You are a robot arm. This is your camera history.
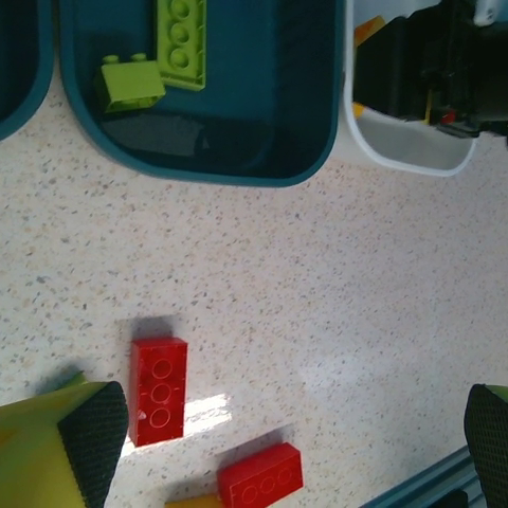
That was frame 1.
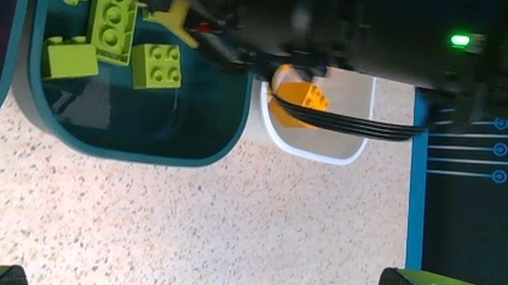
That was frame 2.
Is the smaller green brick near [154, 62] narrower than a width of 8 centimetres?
yes
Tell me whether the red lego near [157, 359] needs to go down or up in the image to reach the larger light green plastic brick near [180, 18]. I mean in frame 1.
up
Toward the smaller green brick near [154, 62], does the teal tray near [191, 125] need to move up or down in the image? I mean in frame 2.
up
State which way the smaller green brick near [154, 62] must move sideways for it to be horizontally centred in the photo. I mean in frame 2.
right
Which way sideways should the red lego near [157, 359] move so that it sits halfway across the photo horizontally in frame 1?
right
